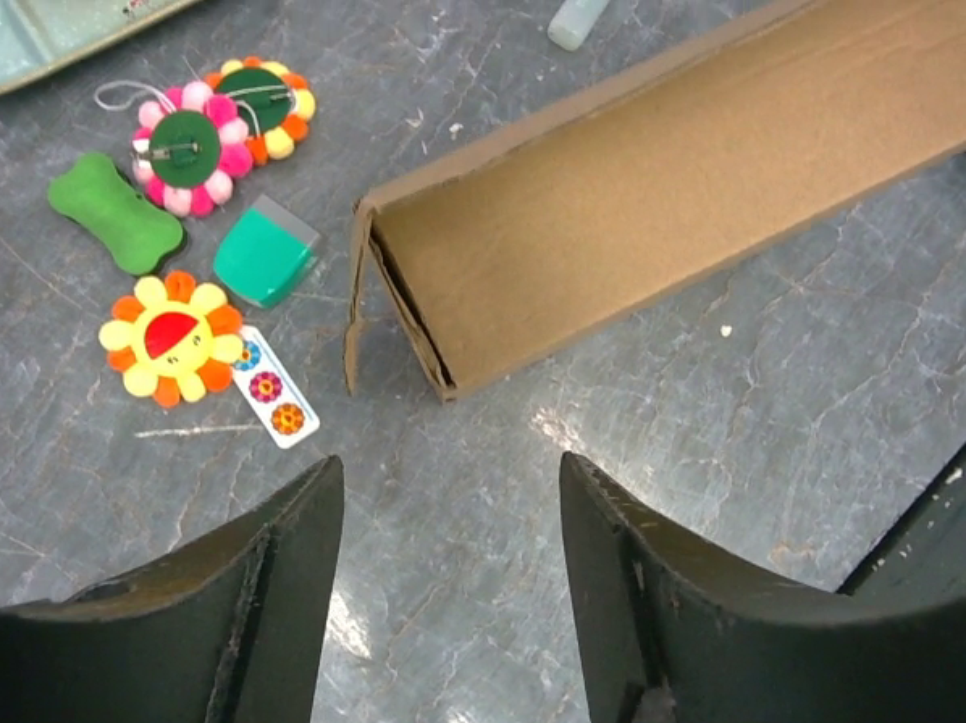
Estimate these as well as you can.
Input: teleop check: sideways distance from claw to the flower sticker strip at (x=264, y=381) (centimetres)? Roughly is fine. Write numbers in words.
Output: Left by ten centimetres
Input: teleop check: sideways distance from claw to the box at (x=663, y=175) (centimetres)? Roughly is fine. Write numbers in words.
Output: Right by six centimetres
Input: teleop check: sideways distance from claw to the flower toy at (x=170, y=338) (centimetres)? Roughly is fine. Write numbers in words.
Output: Left by fifteen centimetres
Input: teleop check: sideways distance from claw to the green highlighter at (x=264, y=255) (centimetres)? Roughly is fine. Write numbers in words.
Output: Left by ten centimetres
